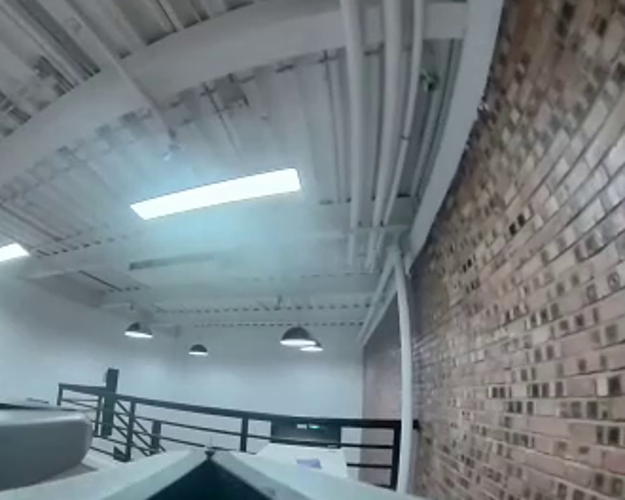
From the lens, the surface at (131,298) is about 14.7 ft away.
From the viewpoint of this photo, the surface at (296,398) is 19.9 ft away.
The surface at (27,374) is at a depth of 9.6 ft.
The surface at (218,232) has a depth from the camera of 10.1 ft.
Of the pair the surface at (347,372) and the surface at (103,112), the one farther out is the surface at (347,372).
